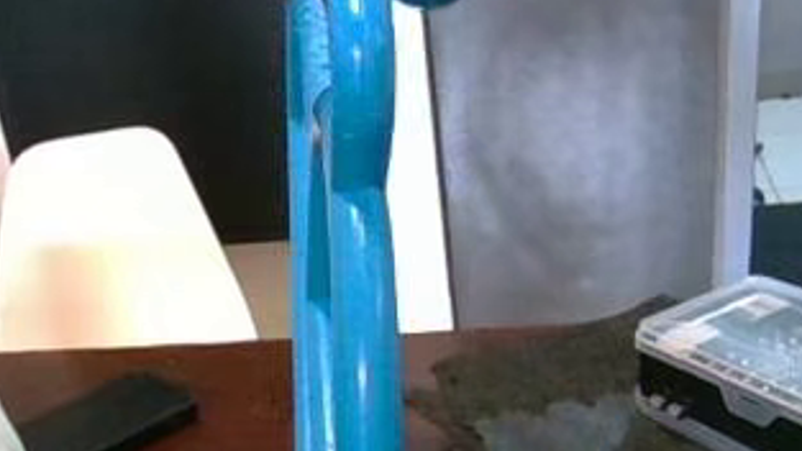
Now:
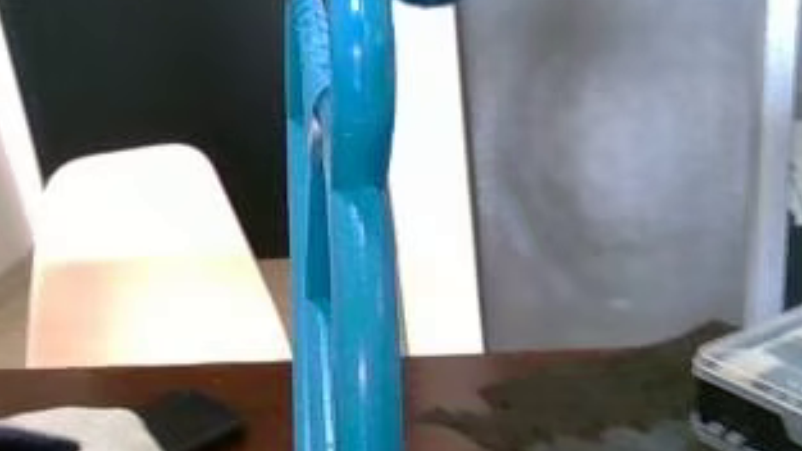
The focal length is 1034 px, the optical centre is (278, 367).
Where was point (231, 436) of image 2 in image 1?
[184, 417]
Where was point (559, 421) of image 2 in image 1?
[506, 396]
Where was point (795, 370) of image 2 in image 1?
[734, 341]
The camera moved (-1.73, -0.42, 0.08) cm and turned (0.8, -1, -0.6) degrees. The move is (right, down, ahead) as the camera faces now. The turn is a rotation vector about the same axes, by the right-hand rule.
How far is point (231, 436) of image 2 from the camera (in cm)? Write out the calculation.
Same point in image 1: (184, 417)
Lens distortion: small
Without the rotation = (184, 417) rotated by (-0.8, 1, 0.6) degrees = (202, 431)
Disparity in x = 202 - 231 = -29 px
Pixels from centre = 202 - 278 = -76 px
Depth = (focal length * move right - pixels from centre * move ahead) / disparity = (1034 * (-1.73) - (-76) * 0.08) / (-29) = (-1788.82 - (-6.08)) / (-29) = -1782.74 / (-29) = 61.5 cm
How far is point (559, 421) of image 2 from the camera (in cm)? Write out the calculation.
Same point in image 1: (506, 396)
Lens distortion: small
Without the rotation = (506, 396) rotated by (-0.8, 1, 0.6) degrees = (525, 413)
Disparity in x = 525 - 559 = -34 px
Pixels from centre = 525 - 278 = 247 px
Depth = (focal length * move right - pixels from centre * move ahead) / disparity = (1034 * (-1.73) - 247 * 0.08) / (-34) = (-1788.82 - 19.76) / (-34) = -1808.58 / (-34) = 53.2 cm
